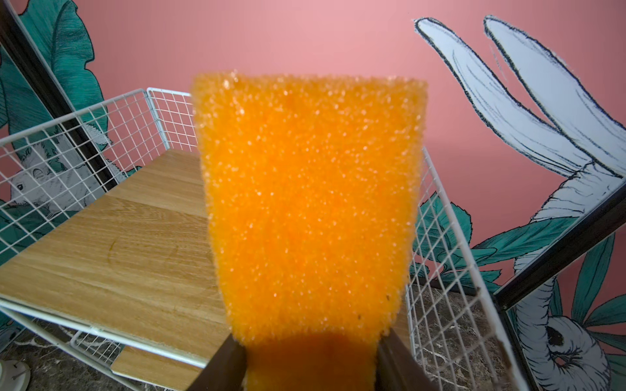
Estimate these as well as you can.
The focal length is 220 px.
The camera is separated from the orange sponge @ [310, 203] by 6 cm.
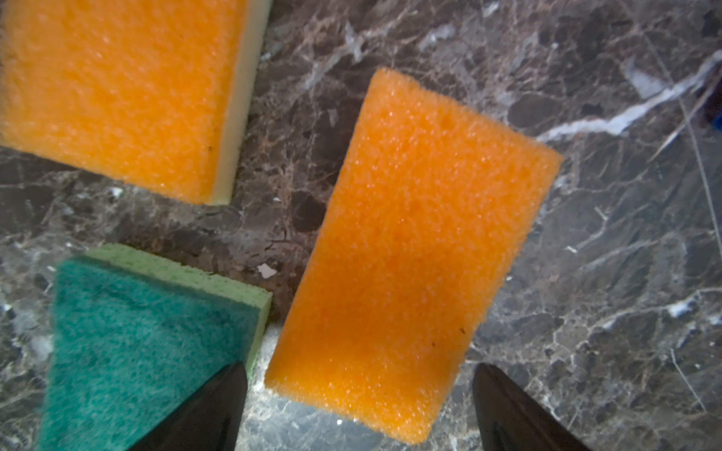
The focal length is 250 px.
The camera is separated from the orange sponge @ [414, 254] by 9 cm.
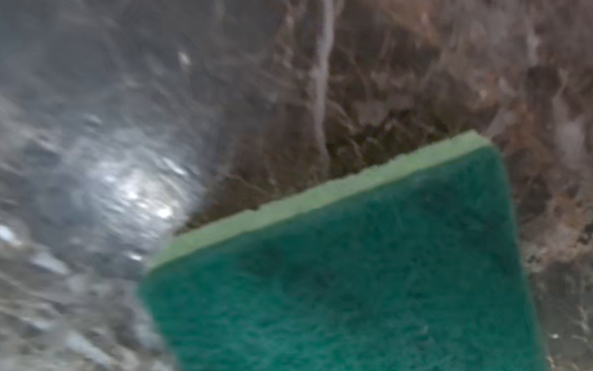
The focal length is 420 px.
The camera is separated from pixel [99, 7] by 9 cm.
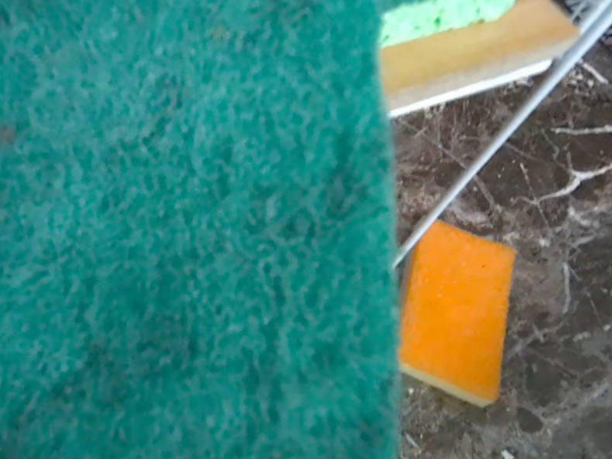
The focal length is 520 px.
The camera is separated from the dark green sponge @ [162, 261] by 6 cm.
